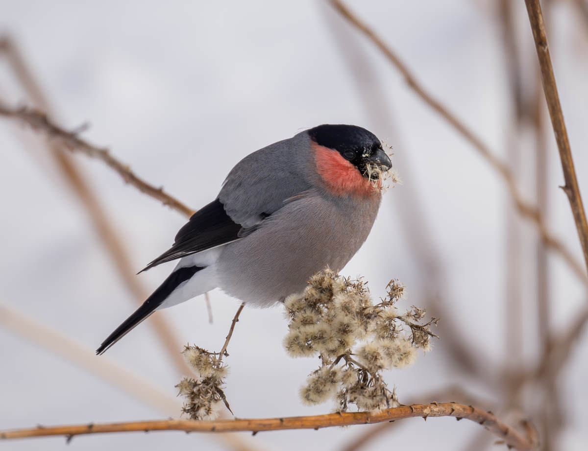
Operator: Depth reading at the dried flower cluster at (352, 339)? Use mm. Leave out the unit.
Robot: 285
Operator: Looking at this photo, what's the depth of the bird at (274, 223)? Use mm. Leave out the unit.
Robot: 368
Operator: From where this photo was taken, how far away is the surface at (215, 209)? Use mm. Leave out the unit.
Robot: 378
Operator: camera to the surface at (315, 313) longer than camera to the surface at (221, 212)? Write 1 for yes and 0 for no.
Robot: 0
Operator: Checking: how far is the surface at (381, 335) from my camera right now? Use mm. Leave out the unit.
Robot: 289
